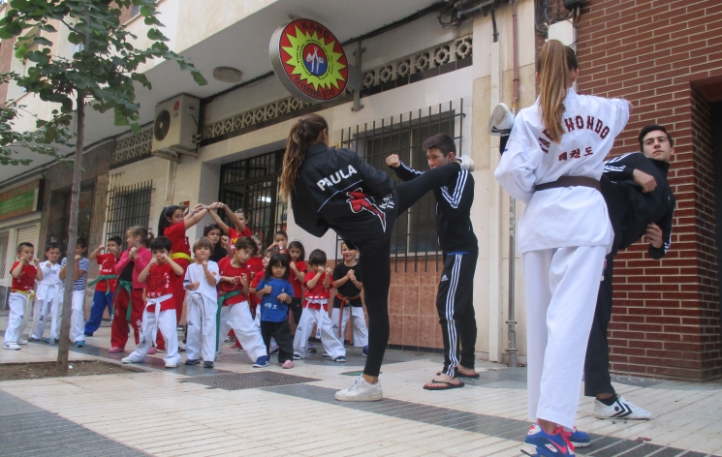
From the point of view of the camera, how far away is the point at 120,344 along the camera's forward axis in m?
7.06

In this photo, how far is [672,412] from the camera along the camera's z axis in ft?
11.3

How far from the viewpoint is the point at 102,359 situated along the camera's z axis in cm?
602

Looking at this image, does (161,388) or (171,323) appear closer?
(161,388)

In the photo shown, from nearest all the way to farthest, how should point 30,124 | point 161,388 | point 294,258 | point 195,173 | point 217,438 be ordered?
point 217,438 < point 161,388 < point 294,258 < point 195,173 < point 30,124

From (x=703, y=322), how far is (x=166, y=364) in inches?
201

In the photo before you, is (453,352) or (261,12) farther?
(261,12)

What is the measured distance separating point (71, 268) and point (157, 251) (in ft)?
2.91

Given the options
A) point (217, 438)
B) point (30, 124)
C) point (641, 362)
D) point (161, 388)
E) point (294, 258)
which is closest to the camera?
point (217, 438)

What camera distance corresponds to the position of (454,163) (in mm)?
4125

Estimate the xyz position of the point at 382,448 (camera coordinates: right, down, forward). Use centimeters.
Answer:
(10, 99, 253)

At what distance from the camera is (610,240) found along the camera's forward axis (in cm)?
244

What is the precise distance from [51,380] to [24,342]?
399 centimetres

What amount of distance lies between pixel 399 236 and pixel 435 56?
101 inches

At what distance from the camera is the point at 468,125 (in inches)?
280

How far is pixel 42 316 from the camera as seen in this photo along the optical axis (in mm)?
8344

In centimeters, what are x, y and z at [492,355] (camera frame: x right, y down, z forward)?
(148, 144, 631)

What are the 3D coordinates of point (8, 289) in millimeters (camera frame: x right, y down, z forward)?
(-12548, 2155, 19938)

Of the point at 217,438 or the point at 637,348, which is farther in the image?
the point at 637,348

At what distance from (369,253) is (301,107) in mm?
6561

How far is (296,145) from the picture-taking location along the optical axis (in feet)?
11.9

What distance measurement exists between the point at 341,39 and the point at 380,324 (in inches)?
249

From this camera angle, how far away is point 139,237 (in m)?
7.19
